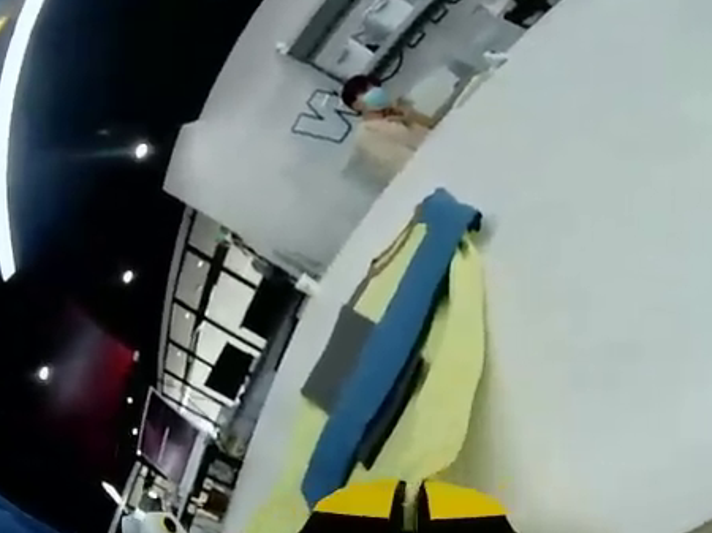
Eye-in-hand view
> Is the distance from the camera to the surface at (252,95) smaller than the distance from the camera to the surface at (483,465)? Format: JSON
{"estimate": false}
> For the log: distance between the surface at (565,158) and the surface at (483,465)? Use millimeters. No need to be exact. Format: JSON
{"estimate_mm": 192}
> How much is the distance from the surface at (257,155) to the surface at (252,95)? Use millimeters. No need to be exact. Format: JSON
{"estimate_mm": 522}
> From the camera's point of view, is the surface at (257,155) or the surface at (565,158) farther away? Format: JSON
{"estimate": "surface at (257,155)"}
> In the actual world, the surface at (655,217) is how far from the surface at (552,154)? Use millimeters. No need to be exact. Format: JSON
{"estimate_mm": 124}
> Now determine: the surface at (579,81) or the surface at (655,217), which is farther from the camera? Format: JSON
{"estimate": "surface at (579,81)"}
